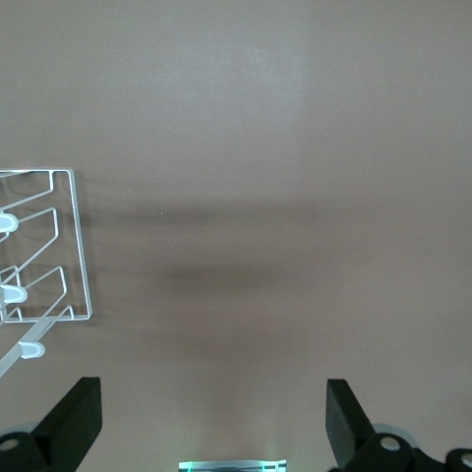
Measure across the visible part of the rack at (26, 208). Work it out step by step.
Real size: about 26.2 cm
Edge pixels: (2, 170), (9, 368)
Apparent size = sqrt((9 - 2)^2 + (368 - 170)^2) = 198 px
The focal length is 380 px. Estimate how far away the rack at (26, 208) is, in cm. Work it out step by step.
Distance from the camera = focal length * real size / apparent size = 380 * 26.2 / 198 = 50.3 cm
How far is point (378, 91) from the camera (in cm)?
50.7
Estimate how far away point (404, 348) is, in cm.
62.7
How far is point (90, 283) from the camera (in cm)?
57.2
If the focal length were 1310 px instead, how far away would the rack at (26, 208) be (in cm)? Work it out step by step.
Distance from the camera = focal length * real size / apparent size = 1310 * 26.2 / 198 = 173.3 cm
